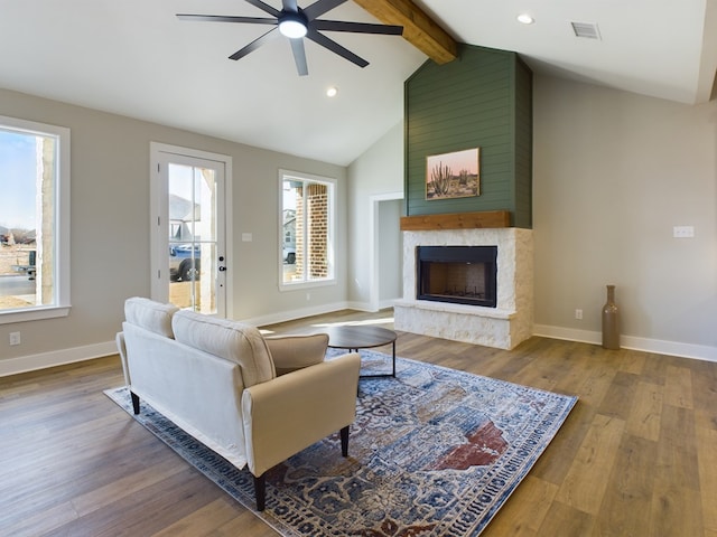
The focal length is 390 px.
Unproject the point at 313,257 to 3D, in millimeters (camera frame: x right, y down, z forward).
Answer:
(-811, -190, 6941)

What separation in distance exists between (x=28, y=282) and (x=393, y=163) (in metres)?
4.99

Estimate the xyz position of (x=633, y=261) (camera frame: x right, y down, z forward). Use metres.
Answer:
(3.09, -0.08, 4.36)

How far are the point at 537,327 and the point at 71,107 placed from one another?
5844 millimetres

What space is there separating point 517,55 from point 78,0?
4.18m

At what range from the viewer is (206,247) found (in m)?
5.15

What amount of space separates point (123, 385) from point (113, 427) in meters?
0.86

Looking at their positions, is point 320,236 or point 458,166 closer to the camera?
point 458,166

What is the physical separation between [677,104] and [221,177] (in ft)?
17.5

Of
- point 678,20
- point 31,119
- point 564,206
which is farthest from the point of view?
point 564,206

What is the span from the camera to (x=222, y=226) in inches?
207

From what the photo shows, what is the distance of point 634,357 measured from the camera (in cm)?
407

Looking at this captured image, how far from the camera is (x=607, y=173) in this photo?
4484 mm

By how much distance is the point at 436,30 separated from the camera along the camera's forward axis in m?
4.28

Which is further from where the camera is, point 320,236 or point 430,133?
point 320,236

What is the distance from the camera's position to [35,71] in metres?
3.45

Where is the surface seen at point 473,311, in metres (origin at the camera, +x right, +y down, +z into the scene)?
(1.36, 0.51, 4.61)

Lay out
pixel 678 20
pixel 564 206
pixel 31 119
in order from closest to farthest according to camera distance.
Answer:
pixel 678 20 → pixel 31 119 → pixel 564 206

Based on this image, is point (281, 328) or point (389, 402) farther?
point (281, 328)

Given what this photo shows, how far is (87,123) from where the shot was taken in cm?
404

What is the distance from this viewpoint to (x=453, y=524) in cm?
167

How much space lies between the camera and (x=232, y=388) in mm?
1775

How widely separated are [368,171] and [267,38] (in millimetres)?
4126
